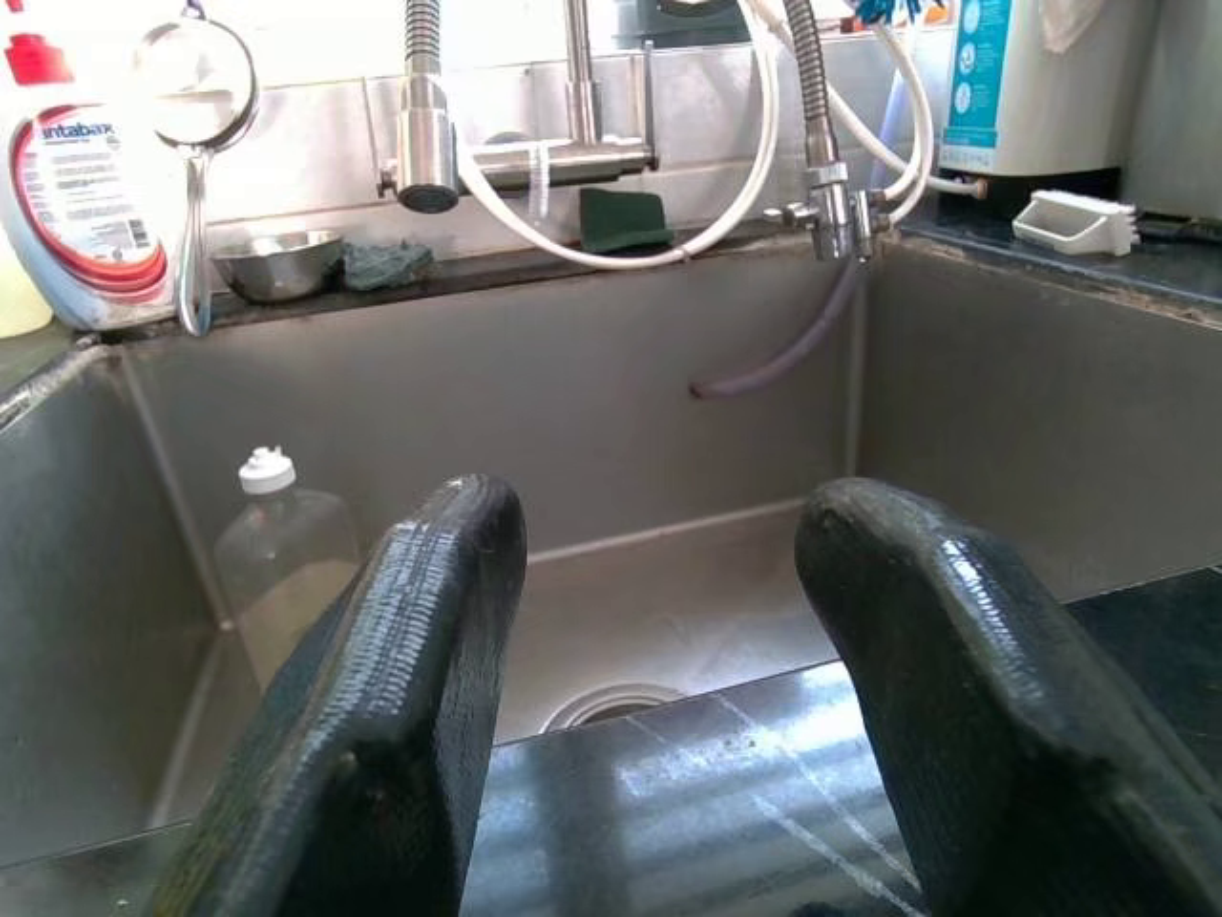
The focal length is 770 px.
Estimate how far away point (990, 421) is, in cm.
46.8
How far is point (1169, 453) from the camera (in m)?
0.354
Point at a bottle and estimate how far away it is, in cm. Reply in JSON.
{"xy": [287, 554], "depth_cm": 44.0}
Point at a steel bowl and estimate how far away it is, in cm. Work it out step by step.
Position in the image: (270, 268)
Edge pixels: (222, 276), (343, 258)
Size in the image = √((343 − 222)² + (276 − 258)²) = 122 px
Physical size ≈ 7.2 cm
Distance = focal length × physical size ÷ size in the image = 770 × 7.2 ÷ 122 = 45.4 cm
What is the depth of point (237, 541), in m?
0.425
